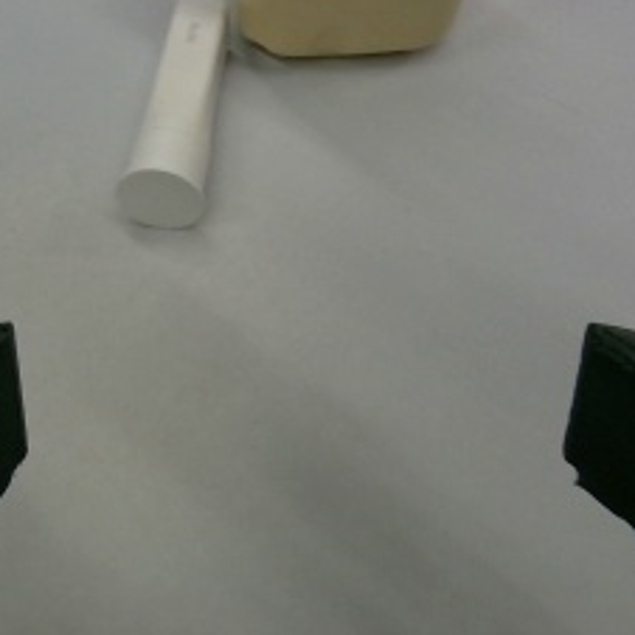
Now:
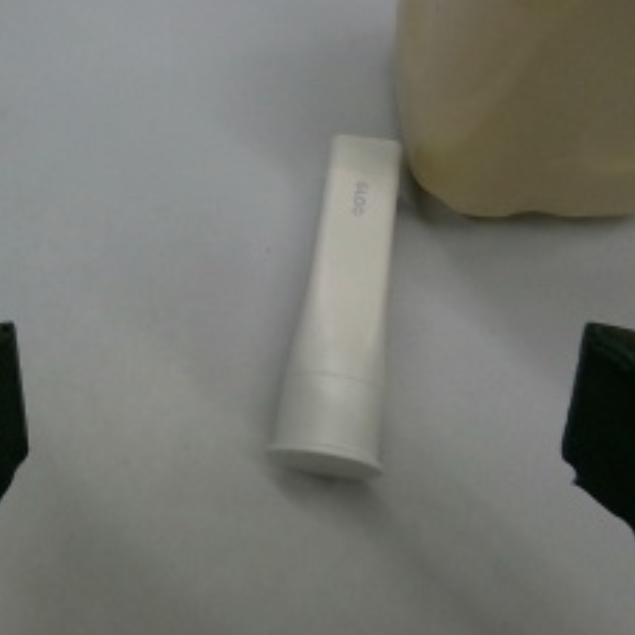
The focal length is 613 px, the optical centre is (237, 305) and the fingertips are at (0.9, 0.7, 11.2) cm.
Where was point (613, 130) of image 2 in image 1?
out of view
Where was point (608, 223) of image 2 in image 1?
[391, 60]
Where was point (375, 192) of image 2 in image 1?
[204, 29]
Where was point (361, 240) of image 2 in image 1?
[191, 56]
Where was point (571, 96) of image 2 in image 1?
out of view
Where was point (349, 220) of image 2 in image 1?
[182, 46]
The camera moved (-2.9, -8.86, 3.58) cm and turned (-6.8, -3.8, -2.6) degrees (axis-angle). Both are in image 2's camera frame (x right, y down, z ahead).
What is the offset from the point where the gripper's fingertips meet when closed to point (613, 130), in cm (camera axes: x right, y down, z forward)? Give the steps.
Same point in image 1: out of view, so can't triangulate
Depth by eye: about 13.1 cm
Right of the camera = (x - centre x) * depth / focal length = (613 - 237) * 13.1 / 613 = 8.0 cm
Down from the camera = (y - centre y) * depth / focal length = (130 - 305) * 13.1 / 613 = -3.7 cm
From the fingertips = (right, down, depth) - fingertips = (8.0, -3.7, 13.1) - (0.9, 0.7, 11.2) = (7.1, -4.4, 1.9) cm
Between the fingers? no
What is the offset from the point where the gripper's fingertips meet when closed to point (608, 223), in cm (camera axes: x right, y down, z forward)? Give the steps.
Same point in image 1: (391, 60)
Lens distortion: small
Corrected for the turn = (391, 60) rotated by (6.8, 3.8, 2.6) degrees = (459, -26)
Parallax in y = -26 - 223 = -249 px
Pixels from centre = -26 - 305 = -331 px
Depth = (focal length * move down - pixels from centre * move ahead) / parallax = (613 * (-8.86) - (-331) * 3.58) / (-249) = (-5431.18 - (-1184.98)) / (-249) = -4246.2 / (-249) = 17.1 cm
Right of the camera = (x - centre x) * depth / focal length = (608 - 237) * 17.1 / 613 = 10.3 cm
Down from the camera = (y - centre y) * depth / focal length = (223 - 305) * 17.1 / 613 = -2.3 cm
From the fingertips = (right, down, depth) - fingertips = (10.3, -2.3, 17.1) - (0.9, 0.7, 11.2) = (9.4, -3.0, 5.9) cm
Between the fingers? no
